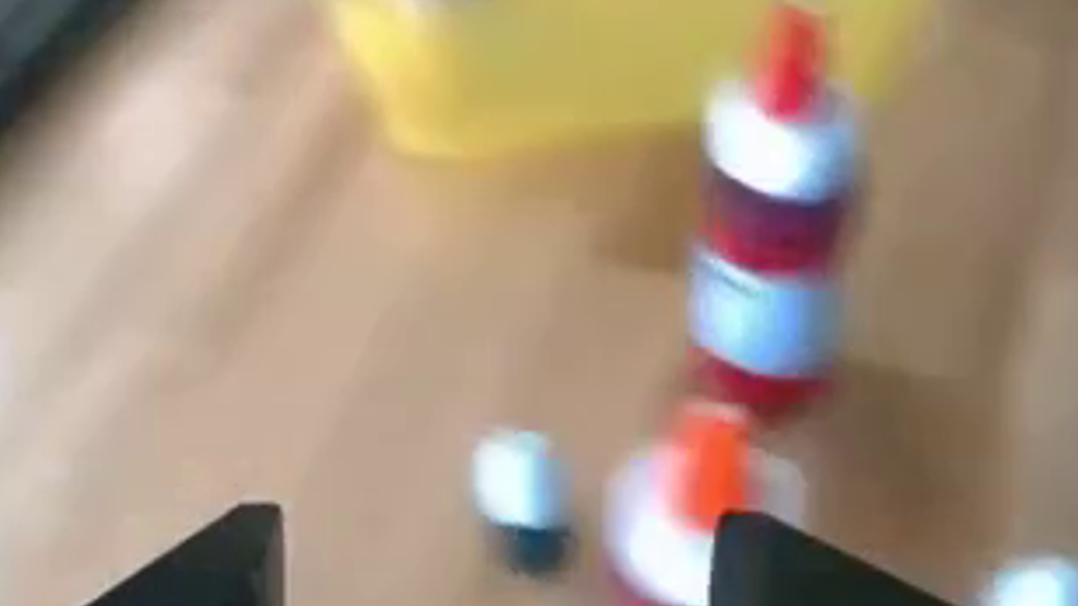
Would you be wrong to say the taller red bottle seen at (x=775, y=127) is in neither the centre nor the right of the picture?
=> yes
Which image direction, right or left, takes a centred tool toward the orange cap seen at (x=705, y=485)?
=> right
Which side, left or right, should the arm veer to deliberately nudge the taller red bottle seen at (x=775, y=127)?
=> right
